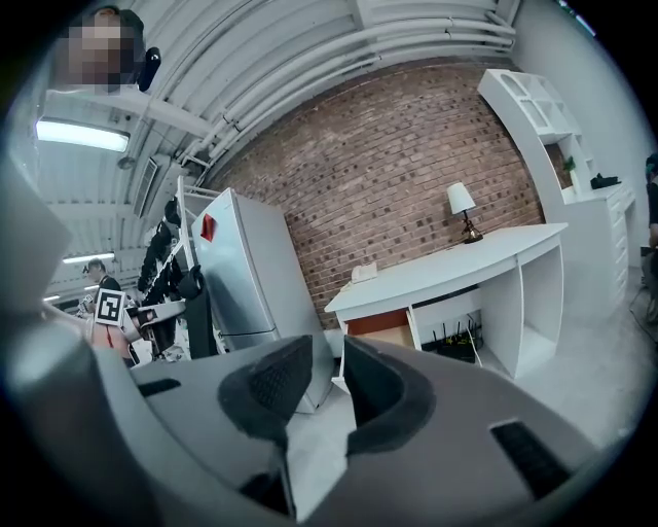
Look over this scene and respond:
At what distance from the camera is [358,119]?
3.344 feet

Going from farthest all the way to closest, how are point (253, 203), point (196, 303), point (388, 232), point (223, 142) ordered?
point (223, 142) → point (388, 232) → point (253, 203) → point (196, 303)

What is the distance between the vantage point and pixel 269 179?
1347 mm

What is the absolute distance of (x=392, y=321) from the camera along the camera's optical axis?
2.193ft

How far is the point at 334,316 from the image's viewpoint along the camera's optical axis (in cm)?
128.4

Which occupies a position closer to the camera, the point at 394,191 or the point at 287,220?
the point at 394,191

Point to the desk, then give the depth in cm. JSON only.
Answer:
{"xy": [463, 262], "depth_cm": 53.7}

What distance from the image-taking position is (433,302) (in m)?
0.911

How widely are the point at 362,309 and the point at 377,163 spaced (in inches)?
41.17

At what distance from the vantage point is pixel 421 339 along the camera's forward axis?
0.987m

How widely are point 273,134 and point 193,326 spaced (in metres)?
1.795

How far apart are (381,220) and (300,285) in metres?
0.777

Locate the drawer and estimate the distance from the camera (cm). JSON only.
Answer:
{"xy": [386, 327], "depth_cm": 69.1}

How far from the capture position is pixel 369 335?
0.712m

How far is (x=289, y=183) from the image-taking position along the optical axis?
128.3cm

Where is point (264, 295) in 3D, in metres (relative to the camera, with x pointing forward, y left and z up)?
(0.808, 0.349, -0.187)

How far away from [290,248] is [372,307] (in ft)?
2.681

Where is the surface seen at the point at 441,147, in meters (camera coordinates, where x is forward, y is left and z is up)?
(0.855, -0.843, 0.852)

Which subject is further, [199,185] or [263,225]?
[199,185]
